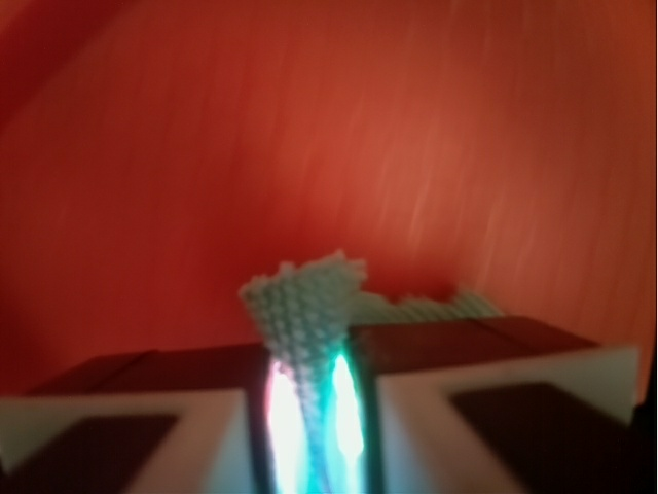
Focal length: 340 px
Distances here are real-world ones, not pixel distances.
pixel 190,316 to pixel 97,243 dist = 2.8cm.
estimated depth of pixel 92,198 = 7.7cm.
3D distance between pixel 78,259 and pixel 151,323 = 2.4cm.
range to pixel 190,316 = 8.0cm.
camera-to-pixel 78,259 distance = 7.9cm.
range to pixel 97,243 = 7.9cm.
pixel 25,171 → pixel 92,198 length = 1.9cm.
